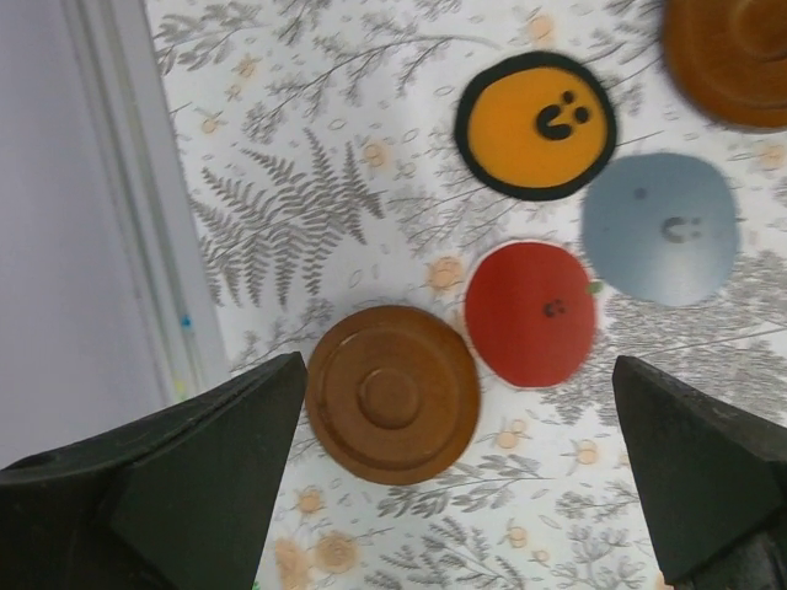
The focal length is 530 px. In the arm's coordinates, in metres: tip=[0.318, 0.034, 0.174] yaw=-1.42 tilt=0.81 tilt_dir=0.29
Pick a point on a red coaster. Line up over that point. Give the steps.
Red coaster: pixel (529, 298)
Where the gripper would land: (502, 313)
Offset right in the image: about 0.015 m
Offset up in the image: about 0.009 m
Image right, in the arm's axes = (cos(yaw), sin(yaw)) = (cos(-1.42), sin(-1.42)) = (0.150, -0.989)
Image up, in the arm's axes = (-sin(yaw), cos(yaw)) = (0.989, 0.150)
Move = offset right * image right + offset up * image up = 0.015 * (0.150, -0.989) + 0.009 * (0.989, 0.150) = (0.011, -0.013) m
Goal = tip + move = (0.318, 0.034) + (0.011, -0.013) = (0.329, 0.021) m
Distance to move = sqrt(0.011^2 + (-0.013)^2) = 0.017 m
Already lined up (within 0.02 m)? 0.017 < 0.02, so yes
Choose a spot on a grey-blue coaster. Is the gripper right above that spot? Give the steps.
Grey-blue coaster: pixel (659, 212)
Where the gripper would land: (502, 313)
Offset right in the image: about 0.088 m
Offset up in the image: about 0.057 m
Image right, in the arm's axes = (cos(yaw), sin(yaw)) = (cos(-1.42), sin(-1.42)) = (0.150, -0.989)
Image up, in the arm's axes = (-sin(yaw), cos(yaw)) = (0.989, 0.150)
Move = offset right * image right + offset up * image up = 0.088 * (0.150, -0.989) + 0.057 * (0.989, 0.150) = (0.070, -0.078) m
Goal = tip + move = (0.318, 0.034) + (0.070, -0.078) = (0.388, -0.044) m
Distance to move = sqrt(0.070^2 + (-0.078)^2) = 0.105 m
Lined up (within 0.02 m)? 0.105 >= 0.02, so no
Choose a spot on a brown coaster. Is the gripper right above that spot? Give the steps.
Brown coaster: pixel (395, 386)
Where the gripper would land: (502, 313)
Offset right in the image: about -0.064 m
Offset up in the image: about -0.045 m
Image right, in the arm's axes = (cos(yaw), sin(yaw)) = (cos(-1.42), sin(-1.42)) = (0.150, -0.989)
Image up, in the arm's axes = (-sin(yaw), cos(yaw)) = (0.989, 0.150)
Move = offset right * image right + offset up * image up = -0.064 * (0.150, -0.989) + (-0.045) * (0.989, 0.150) = (-0.054, 0.057) m
Goal = tip + move = (0.318, 0.034) + (-0.054, 0.057) = (0.264, 0.091) m
Distance to move = sqrt((-0.054)^2 + 0.057^2) = 0.079 m
Lined up (within 0.02 m)? 0.079 >= 0.02, so no
